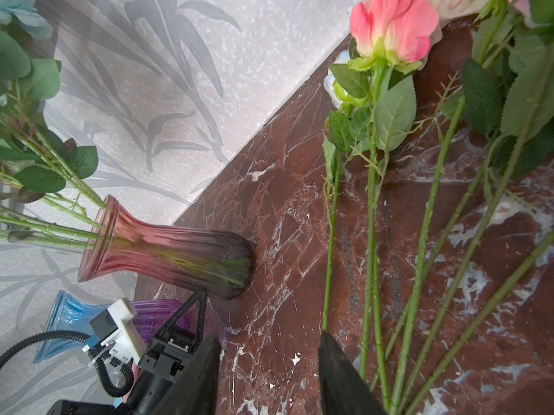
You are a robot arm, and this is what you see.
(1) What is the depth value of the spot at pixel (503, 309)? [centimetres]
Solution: ~17.3 centimetres
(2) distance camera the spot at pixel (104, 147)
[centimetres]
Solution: ~52.5 centimetres
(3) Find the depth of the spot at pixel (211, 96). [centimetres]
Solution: ~47.2 centimetres
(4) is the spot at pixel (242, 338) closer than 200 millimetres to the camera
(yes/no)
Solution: No
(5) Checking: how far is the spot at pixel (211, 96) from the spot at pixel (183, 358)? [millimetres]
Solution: ~432 millimetres
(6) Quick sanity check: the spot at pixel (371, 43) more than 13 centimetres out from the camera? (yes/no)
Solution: Yes
